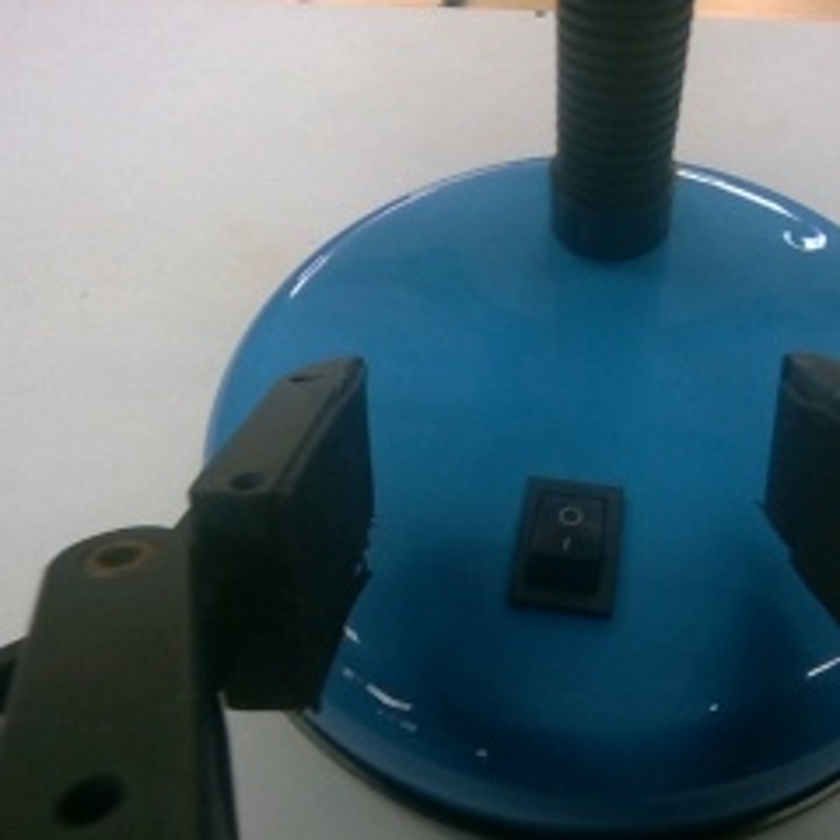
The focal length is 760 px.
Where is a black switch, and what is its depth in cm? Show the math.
Location: (572, 512)
Opposite edges: (560, 606), (576, 484)
Size in the image = √((576 − 560)² + (606 − 484)²) = 123 px
Physical size ≈ 1.9 cm
Depth = focal length × physical size ÷ size in the image = 760 × 1.9 ÷ 123 = 11.7 cm
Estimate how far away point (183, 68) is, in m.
0.24
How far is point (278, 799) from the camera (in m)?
0.11
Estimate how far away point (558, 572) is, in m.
0.11
